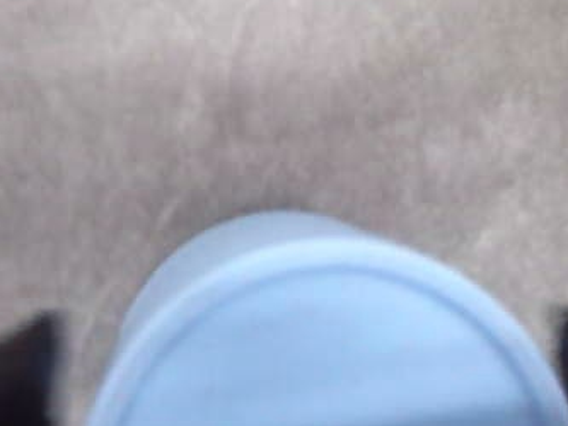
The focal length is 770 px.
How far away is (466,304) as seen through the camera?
8.9cm

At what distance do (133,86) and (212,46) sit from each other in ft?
0.076

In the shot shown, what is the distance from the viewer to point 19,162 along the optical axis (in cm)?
19.8

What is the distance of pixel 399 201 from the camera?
0.660 ft

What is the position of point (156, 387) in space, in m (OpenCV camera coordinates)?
(-0.014, 0.019, 0.086)

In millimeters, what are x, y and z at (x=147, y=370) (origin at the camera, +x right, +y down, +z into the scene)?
(-15, 17, 86)

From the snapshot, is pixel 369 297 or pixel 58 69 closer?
pixel 369 297

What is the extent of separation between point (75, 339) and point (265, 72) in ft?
0.270

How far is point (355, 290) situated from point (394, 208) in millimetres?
115

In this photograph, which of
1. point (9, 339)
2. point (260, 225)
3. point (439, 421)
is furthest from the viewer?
point (260, 225)

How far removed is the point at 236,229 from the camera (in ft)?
0.636

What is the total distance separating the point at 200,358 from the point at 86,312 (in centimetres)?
11.5

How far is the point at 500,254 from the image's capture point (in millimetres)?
200

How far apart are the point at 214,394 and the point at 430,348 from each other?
2.4cm

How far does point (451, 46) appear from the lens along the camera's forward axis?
20.7 centimetres

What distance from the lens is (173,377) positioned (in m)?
0.086

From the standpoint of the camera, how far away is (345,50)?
205 mm

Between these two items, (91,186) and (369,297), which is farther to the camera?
(91,186)

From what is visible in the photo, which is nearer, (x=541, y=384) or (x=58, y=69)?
(x=541, y=384)

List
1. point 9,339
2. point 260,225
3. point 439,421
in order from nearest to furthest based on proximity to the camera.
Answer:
point 439,421 → point 9,339 → point 260,225

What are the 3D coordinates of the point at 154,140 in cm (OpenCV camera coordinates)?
(-3.3, -1.9, 20.0)

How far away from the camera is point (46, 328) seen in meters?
0.124

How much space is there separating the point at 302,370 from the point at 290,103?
0.125 metres
